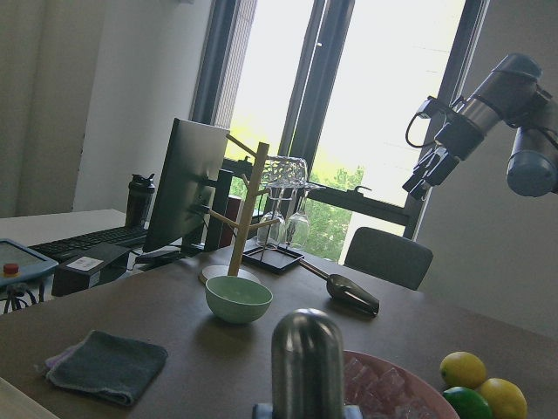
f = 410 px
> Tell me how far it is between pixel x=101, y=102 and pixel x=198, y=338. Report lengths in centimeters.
193.0 cm
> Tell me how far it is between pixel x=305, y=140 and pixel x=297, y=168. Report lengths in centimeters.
192.7 cm
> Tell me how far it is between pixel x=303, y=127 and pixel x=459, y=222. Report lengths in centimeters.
120.6 cm
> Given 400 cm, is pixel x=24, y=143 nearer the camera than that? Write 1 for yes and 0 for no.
1
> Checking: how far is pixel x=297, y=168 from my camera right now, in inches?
37.2 in
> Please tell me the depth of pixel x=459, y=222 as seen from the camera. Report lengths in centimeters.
220.1 cm
